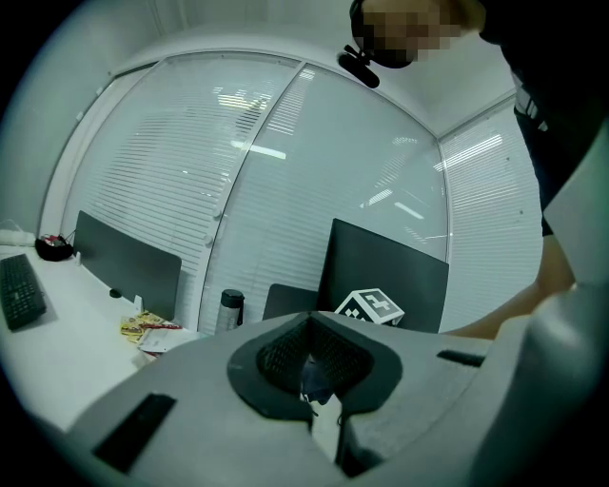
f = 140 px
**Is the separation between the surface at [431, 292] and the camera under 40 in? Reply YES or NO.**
YES

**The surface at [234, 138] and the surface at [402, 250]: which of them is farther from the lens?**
the surface at [234, 138]

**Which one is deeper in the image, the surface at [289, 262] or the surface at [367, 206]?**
the surface at [367, 206]

